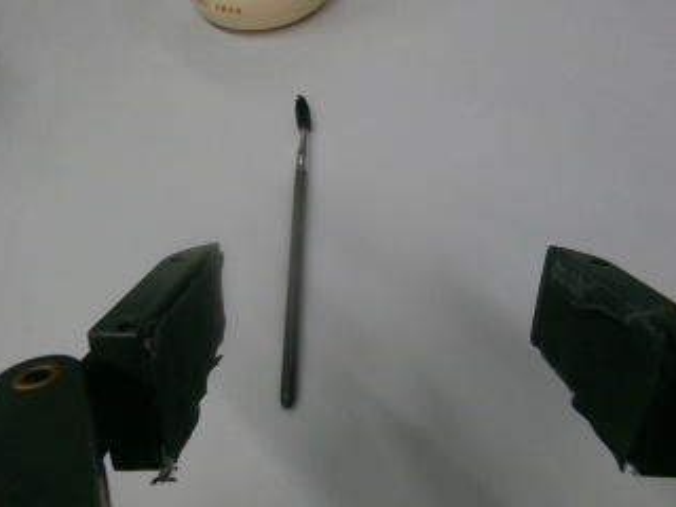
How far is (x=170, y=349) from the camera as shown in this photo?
0.07 metres

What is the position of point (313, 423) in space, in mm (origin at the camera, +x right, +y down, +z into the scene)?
(-9, 62, 168)

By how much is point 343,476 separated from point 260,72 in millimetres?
228

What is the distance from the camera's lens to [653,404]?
0.225 ft

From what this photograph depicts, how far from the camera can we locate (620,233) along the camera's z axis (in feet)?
0.65

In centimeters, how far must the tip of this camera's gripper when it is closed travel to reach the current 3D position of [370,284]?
8.4

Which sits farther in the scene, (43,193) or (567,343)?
(43,193)

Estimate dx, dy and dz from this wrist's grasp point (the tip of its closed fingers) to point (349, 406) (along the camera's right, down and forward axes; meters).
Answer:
(-0.003, 0.050, 0.058)

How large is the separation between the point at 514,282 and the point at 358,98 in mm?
135

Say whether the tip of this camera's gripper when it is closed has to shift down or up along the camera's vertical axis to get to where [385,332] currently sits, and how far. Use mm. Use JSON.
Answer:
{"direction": "down", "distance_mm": 25}

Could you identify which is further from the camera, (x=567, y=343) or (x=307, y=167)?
(x=307, y=167)

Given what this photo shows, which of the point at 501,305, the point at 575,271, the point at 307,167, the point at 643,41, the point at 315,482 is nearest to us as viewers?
the point at 575,271

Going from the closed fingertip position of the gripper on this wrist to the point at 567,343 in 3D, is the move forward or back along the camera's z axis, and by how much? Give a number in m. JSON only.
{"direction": "back", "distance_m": 0.025}

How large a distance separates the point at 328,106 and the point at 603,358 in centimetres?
21.1

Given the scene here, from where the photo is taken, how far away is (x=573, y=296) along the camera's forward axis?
8.6 centimetres

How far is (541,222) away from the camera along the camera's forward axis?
0.672 ft

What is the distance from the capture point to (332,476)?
0.519ft

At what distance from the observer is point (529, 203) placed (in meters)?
0.21

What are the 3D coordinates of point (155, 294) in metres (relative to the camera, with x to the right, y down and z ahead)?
(-0.030, 0.007, 0.076)

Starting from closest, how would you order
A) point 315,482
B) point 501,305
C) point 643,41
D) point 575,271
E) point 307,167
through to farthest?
point 575,271 < point 315,482 < point 501,305 < point 307,167 < point 643,41

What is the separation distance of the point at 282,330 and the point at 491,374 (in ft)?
0.27

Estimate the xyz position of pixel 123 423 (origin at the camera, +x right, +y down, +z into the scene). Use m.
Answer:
(-0.033, 0.026, 0.070)

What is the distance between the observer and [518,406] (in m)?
0.17

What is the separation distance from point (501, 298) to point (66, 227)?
0.21 m

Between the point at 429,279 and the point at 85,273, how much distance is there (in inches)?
6.20

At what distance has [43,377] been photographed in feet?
0.22

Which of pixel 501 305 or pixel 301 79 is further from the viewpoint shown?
pixel 301 79
